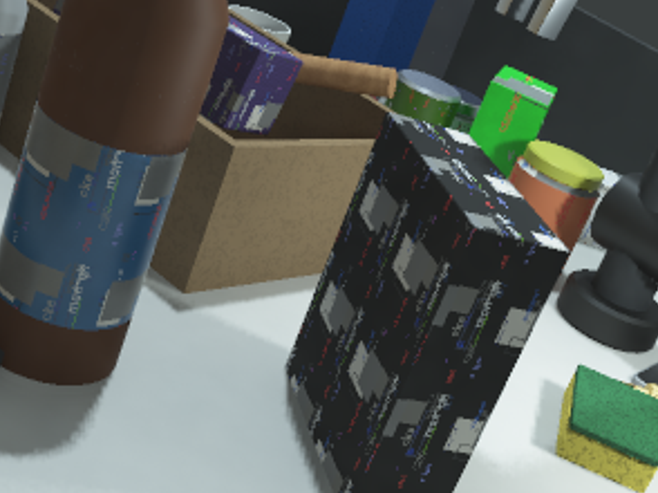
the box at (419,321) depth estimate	663 millimeters
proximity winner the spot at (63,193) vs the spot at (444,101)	The spot at (63,193)
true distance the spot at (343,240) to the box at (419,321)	139 millimeters
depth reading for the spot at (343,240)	789 millimeters
